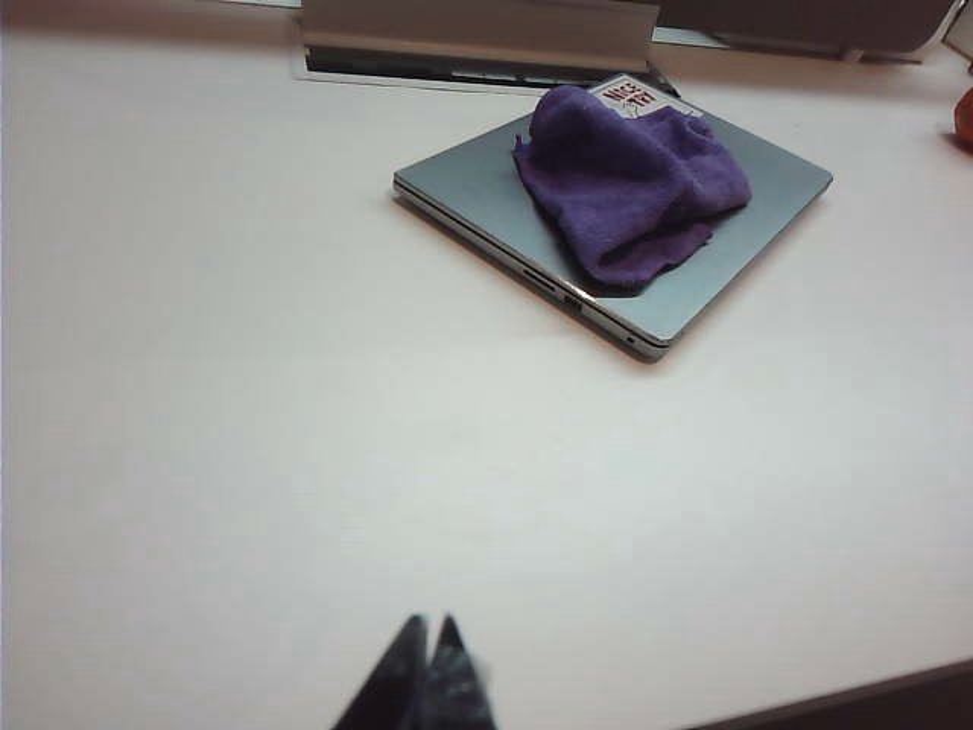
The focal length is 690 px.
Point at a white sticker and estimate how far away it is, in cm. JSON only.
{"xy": [624, 95], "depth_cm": 64.8}
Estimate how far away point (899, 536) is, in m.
0.370
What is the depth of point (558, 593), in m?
0.310
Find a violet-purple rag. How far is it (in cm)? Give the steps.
Position in the image: (630, 189)
Opposite edges: (569, 86), (689, 257)
Span in the image = √((689 - 569)² + (257 - 86)²) = 209 px
Actual span ≈ 14.6 cm
Depth = focal length · actual span / span in the image = 690 · 14.6 / 209 = 48.2 cm
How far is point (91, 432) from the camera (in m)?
0.322
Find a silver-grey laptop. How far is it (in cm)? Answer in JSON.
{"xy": [467, 186], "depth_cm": 49.1}
